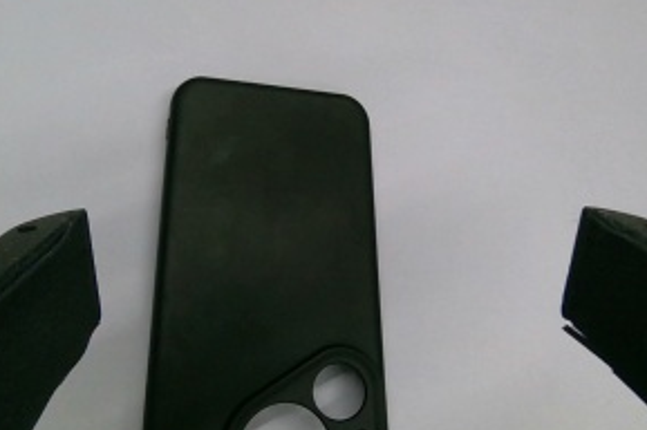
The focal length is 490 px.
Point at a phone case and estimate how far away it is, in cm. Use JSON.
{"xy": [265, 316], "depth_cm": 16.3}
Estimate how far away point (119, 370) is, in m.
0.155
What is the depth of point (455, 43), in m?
0.233
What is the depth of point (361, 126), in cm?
19.6
